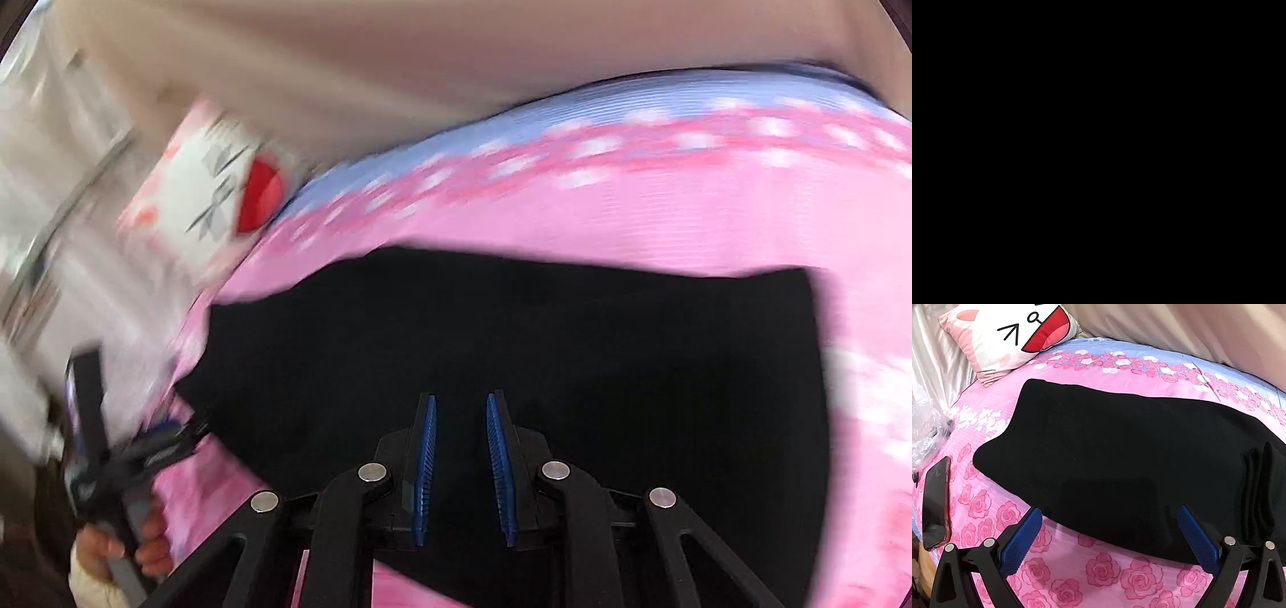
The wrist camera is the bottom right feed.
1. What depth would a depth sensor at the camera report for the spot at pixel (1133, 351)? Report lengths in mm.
384 mm
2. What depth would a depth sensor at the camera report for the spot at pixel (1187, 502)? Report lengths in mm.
135 mm
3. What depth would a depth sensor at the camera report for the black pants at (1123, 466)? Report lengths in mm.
159 mm
